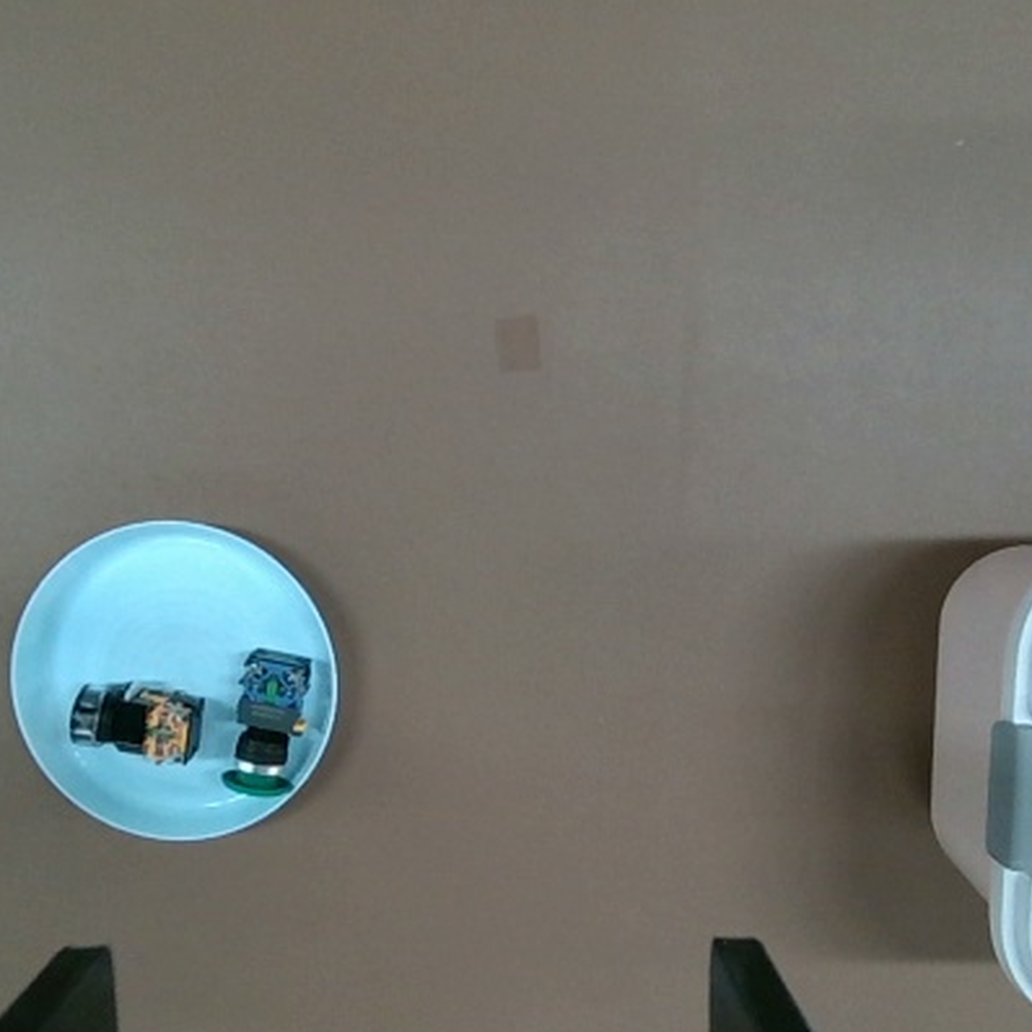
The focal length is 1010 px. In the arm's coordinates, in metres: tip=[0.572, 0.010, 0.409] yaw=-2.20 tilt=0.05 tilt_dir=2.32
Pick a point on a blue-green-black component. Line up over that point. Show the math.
Blue-green-black component: at (270, 706)
Spot straight below the gripper: (472, 589)
Gap right in the picture ≈ -0.112 m
Gap up in the picture ≈ -0.060 m
Picture right, in the arm's axes = (cos(yaw), sin(yaw)) = (cos(-2.20), sin(-2.20)) = (-0.589, -0.808)
Picture up, in the arm's axes = (-sin(yaw), cos(yaw)) = (0.808, -0.589)
Move = gap right * picture right + gap up * picture up = -0.112 * (-0.589, -0.808) + (-0.060) * (0.808, -0.589) = (0.017, 0.126) m
New position = tip + move = (0.572, 0.010) + (0.017, 0.126) = (0.589, 0.136) m
Length of the move = sqrt(0.017^2 + 0.126^2) = 0.127 m
Lined up before moving (within 0.02 m)? 0.127 >= 0.02, so no
